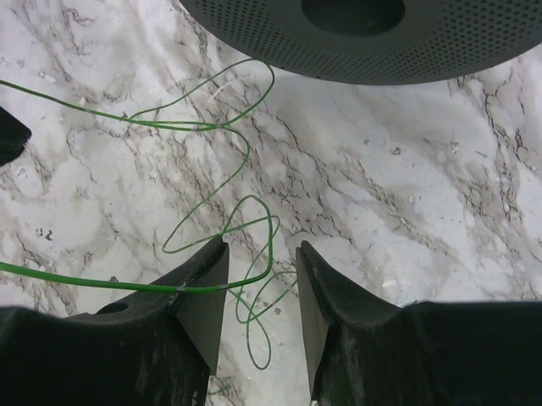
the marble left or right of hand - Right
